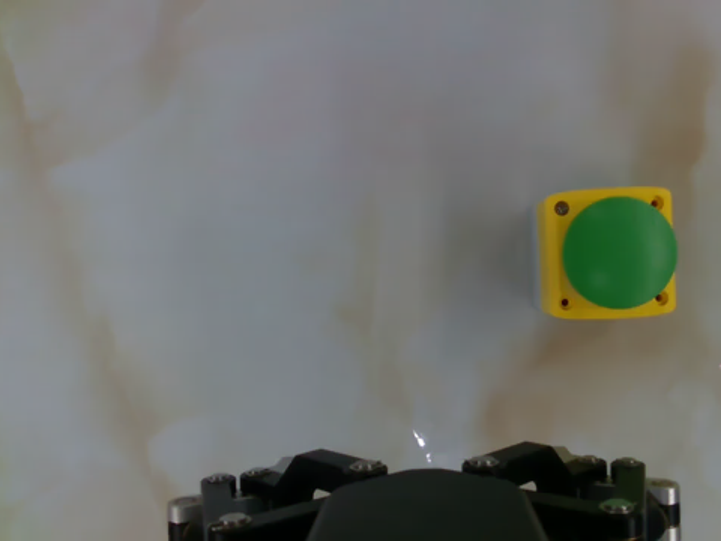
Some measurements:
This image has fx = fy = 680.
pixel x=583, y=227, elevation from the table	7.9 cm
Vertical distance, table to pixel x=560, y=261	6.3 cm
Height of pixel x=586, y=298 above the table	8.0 cm
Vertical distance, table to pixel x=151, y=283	0.0 cm
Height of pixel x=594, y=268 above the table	8.2 cm
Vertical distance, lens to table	43.9 cm
